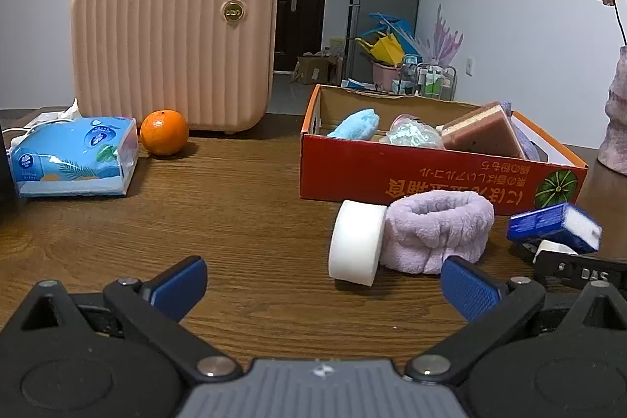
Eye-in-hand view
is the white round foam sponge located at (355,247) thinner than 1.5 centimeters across no
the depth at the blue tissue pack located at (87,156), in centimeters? around 31.0 centimeters
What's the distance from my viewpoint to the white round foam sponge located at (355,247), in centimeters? around 23.3 centimeters
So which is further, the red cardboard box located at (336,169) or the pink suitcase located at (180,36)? the pink suitcase
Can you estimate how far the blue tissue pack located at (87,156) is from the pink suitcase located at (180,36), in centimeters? around 20.8 centimeters
